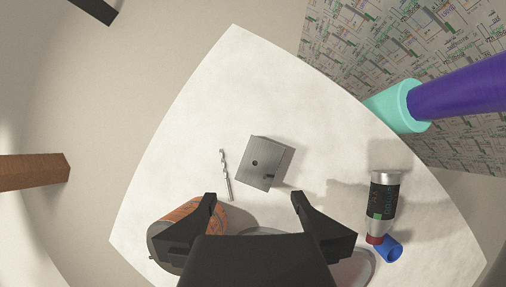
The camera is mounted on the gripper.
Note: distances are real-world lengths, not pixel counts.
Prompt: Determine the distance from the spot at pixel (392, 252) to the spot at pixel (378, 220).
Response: 8.8 centimetres

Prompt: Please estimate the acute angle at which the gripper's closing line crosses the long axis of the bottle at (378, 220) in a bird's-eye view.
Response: 86 degrees

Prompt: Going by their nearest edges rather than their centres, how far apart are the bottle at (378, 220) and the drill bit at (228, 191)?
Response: 19.9 centimetres

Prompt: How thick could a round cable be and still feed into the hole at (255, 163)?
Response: 0.7 centimetres

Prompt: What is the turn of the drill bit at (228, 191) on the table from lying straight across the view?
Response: 79 degrees

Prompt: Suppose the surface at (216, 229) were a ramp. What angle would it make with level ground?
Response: 90 degrees

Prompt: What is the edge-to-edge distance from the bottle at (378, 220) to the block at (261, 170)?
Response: 13.0 centimetres

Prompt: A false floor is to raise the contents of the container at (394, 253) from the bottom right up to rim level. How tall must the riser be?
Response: 4.4 centimetres

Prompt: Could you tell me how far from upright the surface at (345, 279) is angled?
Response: 90 degrees

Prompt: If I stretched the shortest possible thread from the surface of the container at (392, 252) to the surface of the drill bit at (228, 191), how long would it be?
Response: 24.6 centimetres

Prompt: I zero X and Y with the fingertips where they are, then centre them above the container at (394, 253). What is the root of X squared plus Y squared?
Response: 23.8 centimetres

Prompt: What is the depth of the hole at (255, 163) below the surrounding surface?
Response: 1.3 centimetres

